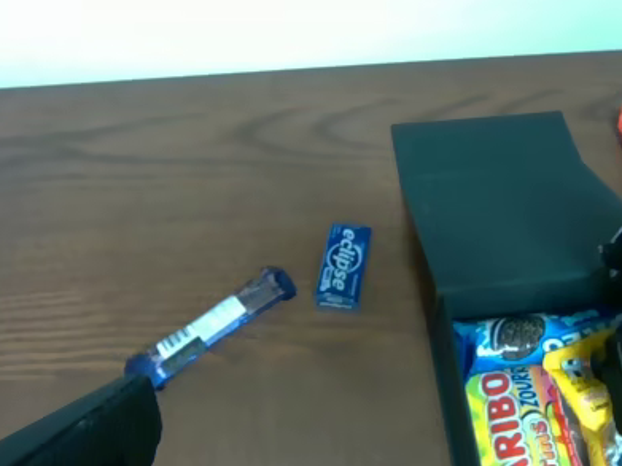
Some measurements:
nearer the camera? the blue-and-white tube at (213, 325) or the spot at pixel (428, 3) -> The blue-and-white tube at (213, 325)
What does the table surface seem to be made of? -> It seems to be made of wood, or something with a brown wood-grain finish.
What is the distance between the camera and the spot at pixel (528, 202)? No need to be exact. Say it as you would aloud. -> Forty-six centimetres
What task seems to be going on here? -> It looks like sweets and snacks are being packed into or taken out of a box.
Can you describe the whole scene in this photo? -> A wooden-looking tabletop holds a small blue pack marked "eclipse" and a blue tube-shaped item with a white label. To the right is an open dark green box with colorful snack packets inside, including one marked "HARIBO". Dark gripper parts show at the edges of the photo.
